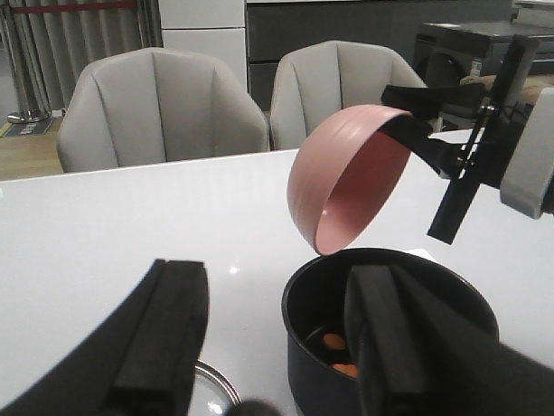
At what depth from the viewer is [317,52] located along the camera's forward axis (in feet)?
3.972

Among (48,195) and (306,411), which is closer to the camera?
(306,411)

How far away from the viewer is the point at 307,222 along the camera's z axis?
0.322 meters

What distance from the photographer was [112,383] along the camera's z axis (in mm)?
67

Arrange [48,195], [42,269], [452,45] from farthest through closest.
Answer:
[452,45] → [48,195] → [42,269]

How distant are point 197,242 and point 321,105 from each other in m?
0.720

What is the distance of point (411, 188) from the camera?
76.4 centimetres

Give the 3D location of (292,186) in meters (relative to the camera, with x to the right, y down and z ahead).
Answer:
(0.012, -0.016, 0.334)

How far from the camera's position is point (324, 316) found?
18.26 inches

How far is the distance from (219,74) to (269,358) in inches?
33.16

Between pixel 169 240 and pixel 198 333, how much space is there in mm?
550

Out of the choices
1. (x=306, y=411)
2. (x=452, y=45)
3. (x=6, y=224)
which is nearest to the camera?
(x=306, y=411)

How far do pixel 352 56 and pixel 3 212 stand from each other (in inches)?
36.78

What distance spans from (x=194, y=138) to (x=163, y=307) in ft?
3.558

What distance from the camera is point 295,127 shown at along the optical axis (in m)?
1.160

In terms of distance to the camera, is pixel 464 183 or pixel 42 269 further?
pixel 42 269

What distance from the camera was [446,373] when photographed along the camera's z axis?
78 mm

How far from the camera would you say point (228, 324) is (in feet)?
1.561

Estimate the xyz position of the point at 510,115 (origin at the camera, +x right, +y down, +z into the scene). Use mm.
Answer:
(158, -63, 300)

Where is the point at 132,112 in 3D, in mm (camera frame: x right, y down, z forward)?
(-353, -233, 1078)

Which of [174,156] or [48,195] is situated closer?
[48,195]

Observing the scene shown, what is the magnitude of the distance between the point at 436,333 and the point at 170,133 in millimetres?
1115

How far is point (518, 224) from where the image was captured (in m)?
0.655
